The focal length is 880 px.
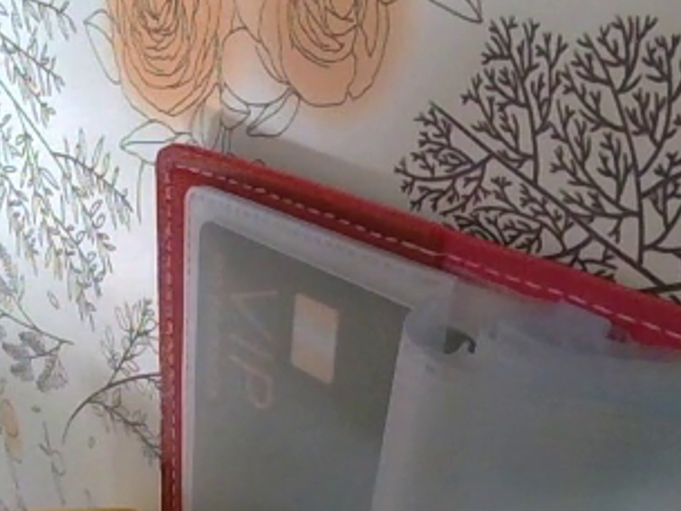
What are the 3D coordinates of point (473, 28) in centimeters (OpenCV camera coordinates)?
(1.6, -2.6, 10.3)

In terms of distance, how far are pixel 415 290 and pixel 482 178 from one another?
16mm

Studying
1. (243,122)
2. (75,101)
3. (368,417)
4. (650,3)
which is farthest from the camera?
(75,101)

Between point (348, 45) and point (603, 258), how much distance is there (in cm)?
4.7

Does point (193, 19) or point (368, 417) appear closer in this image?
point (368, 417)

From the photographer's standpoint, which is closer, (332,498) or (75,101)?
(332,498)

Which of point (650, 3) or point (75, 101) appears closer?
point (650, 3)

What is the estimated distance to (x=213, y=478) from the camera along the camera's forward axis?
0.147m

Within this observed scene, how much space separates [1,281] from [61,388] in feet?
0.119

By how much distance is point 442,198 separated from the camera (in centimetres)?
11.1

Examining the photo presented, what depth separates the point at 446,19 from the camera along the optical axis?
0.106 m

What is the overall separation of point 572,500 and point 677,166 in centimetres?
3.7

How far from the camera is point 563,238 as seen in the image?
9.8cm

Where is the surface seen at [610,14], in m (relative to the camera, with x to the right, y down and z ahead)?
(0.028, -0.025, 0.090)

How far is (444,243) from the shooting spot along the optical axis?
0.110 meters

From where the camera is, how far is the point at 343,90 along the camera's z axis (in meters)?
0.122

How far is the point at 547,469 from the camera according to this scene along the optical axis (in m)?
0.093

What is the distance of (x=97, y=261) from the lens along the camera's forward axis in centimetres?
18.6

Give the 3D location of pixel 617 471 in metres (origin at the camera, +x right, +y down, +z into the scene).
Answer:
(0.029, 0.023, 0.089)

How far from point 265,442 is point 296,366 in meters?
0.017

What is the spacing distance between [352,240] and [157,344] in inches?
2.75

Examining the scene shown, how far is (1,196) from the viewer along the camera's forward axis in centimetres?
21.9

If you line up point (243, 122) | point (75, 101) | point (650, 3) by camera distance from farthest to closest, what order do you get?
point (75, 101)
point (243, 122)
point (650, 3)
